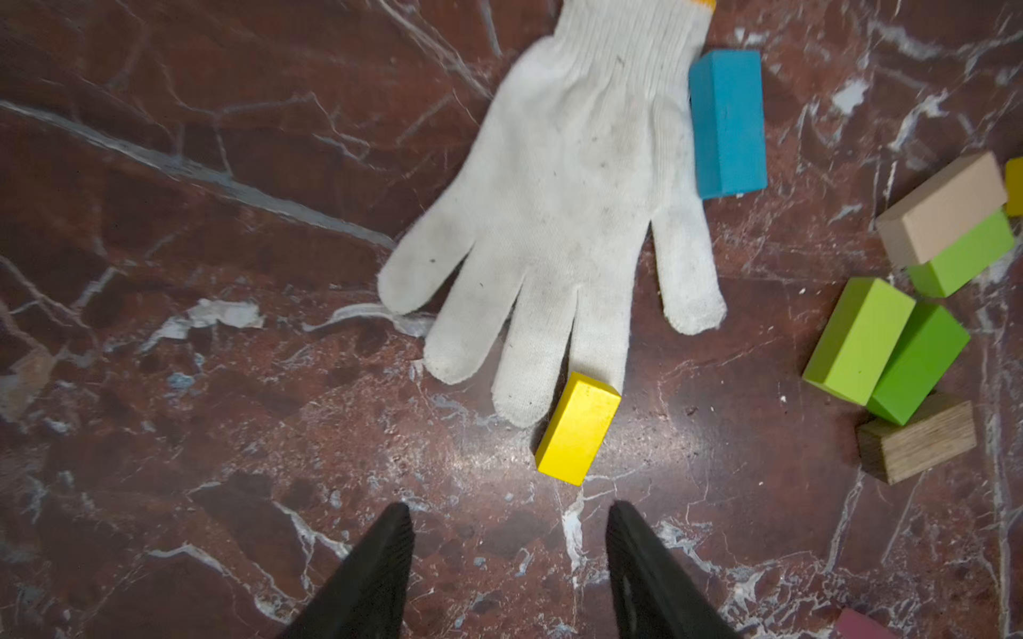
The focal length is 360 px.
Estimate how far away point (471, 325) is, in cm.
17.5
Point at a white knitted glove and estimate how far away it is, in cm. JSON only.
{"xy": [577, 169], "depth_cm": 17.4}
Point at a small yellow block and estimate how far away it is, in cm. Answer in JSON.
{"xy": [587, 404], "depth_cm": 17.6}
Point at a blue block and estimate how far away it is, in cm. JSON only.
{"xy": [726, 89], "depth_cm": 16.5}
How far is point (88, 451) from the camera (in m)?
0.167
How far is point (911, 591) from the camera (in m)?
0.234
